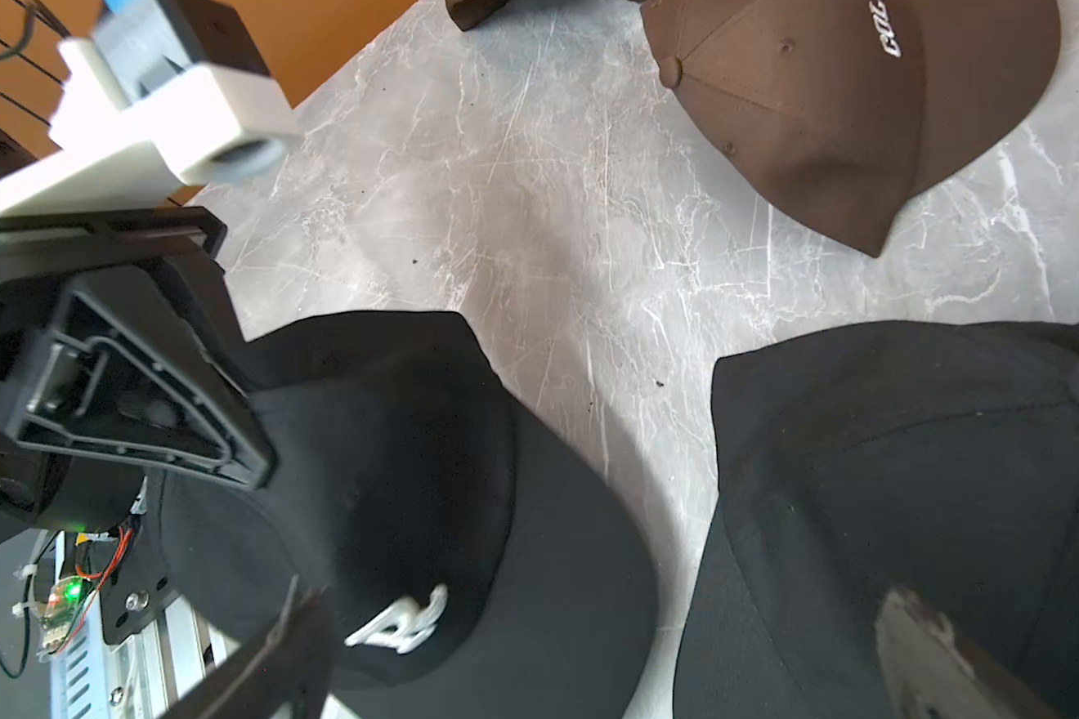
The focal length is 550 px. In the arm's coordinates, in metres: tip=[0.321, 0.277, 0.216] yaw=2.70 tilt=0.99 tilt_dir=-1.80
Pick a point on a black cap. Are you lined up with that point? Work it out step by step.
Black cap: at (428, 509)
Going straight down, the gripper lands at: (730, 623)
Gap right in the picture ≈ -0.123 m
Gap up in the picture ≈ 0.041 m
Picture right, in the arm's axes = (cos(yaw), sin(yaw)) = (cos(2.70), sin(2.70)) = (-0.904, 0.427)
Picture up, in the arm's axes = (-sin(yaw), cos(yaw)) = (-0.427, -0.904)
Move = gap right × picture right + gap up × picture up = -0.123 × (-0.904, 0.427) + 0.041 × (-0.427, -0.904) = (0.094, -0.090) m
Target = tip + move = (0.321, 0.277) + (0.094, -0.090) = (0.415, 0.187) m
Distance to move = √(0.094² + (-0.090)²) = 0.130 m
Lined up (within 0.02 m)? 0.130 ≥ 0.02, so no
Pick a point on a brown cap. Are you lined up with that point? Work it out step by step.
Brown cap: at (853, 83)
Going straight down, the gripper lands at: (730, 623)
Gap right in the picture ≈ 0.092 m
Gap up in the picture ≈ 0.229 m
Picture right, in the arm's axes = (cos(yaw), sin(yaw)) = (cos(2.70), sin(2.70)) = (-0.904, 0.427)
Picture up, in the arm's axes = (-sin(yaw), cos(yaw)) = (-0.427, -0.904)
Move = gap right × picture right + gap up × picture up = 0.092 × (-0.904, 0.427) + 0.229 × (-0.427, -0.904) = (-0.181, -0.168) m
Target = tip + move = (0.321, 0.277) + (-0.181, -0.168) = (0.140, 0.109) m
Distance to move = √((-0.181)² + (-0.168)²) = 0.247 m
Lined up (within 0.02 m)? 0.247 ≥ 0.02, so no
